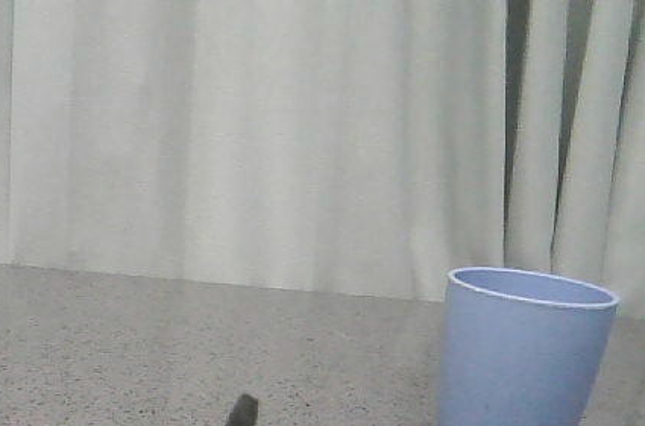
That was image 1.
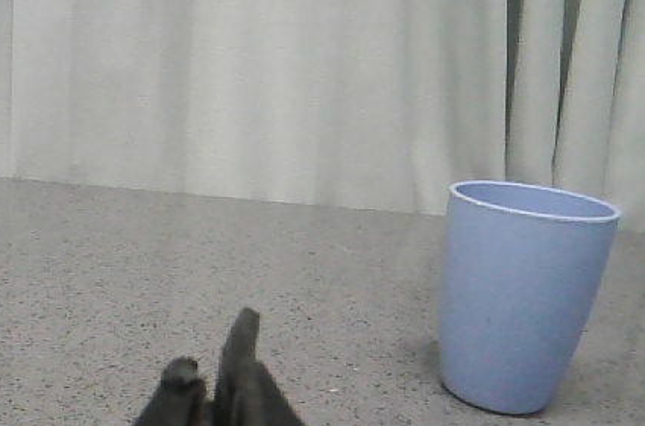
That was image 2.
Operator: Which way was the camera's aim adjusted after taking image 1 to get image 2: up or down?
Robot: Down
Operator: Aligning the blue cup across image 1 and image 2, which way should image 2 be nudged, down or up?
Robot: Down
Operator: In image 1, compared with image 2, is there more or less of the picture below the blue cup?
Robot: Less
